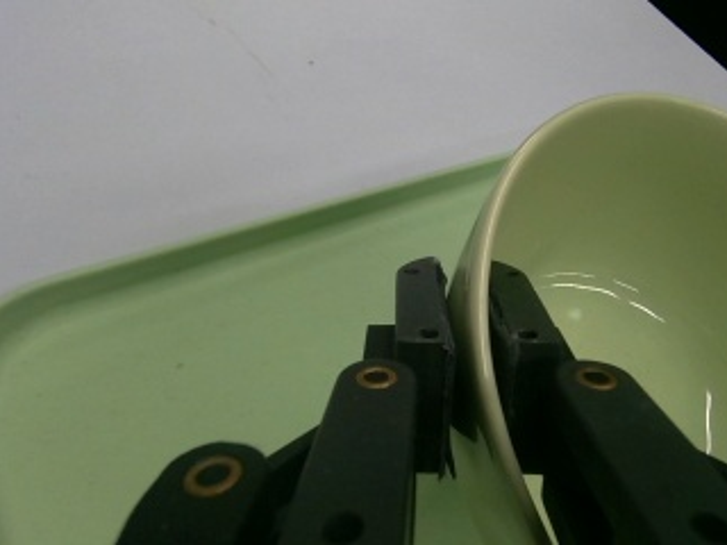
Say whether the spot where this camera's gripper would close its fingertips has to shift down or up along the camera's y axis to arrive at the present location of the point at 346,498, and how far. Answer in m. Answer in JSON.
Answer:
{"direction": "down", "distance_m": 0.017}

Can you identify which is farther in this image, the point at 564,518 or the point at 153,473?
the point at 153,473

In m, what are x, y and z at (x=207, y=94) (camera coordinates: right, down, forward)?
(-0.067, -0.078, 0.220)

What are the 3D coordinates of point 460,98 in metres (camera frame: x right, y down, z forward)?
(0.055, -0.098, 0.274)

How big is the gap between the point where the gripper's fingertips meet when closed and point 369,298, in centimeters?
7.2

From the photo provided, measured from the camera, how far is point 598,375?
0.218 ft

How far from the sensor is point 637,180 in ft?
0.349

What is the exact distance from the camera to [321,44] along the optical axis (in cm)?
26.5

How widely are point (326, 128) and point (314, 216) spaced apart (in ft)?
0.205

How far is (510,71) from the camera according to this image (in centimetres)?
30.8

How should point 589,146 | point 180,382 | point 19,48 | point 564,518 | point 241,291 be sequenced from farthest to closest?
point 19,48 > point 241,291 > point 180,382 > point 589,146 > point 564,518

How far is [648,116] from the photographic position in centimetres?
9.2

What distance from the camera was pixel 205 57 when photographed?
23.2 cm

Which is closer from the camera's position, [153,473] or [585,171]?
[585,171]

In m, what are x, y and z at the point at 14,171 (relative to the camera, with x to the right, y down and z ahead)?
(-0.116, -0.034, 0.174)

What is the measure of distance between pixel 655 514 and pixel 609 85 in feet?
1.211

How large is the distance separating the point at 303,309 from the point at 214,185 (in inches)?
2.47

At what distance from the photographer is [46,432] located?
132 mm

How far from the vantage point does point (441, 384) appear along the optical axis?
7.2cm

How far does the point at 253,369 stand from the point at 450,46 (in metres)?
0.244

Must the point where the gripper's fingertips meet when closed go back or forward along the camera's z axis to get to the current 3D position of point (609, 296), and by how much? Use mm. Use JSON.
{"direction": "forward", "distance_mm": 28}

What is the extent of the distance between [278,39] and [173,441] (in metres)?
0.204

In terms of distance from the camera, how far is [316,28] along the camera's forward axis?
27.2cm

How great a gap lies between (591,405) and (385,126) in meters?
0.202

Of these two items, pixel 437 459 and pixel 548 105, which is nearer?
pixel 437 459

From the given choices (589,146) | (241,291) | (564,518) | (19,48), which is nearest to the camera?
(564,518)

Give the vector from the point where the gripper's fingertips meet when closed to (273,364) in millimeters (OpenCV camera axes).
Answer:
(-48, 23, 47)
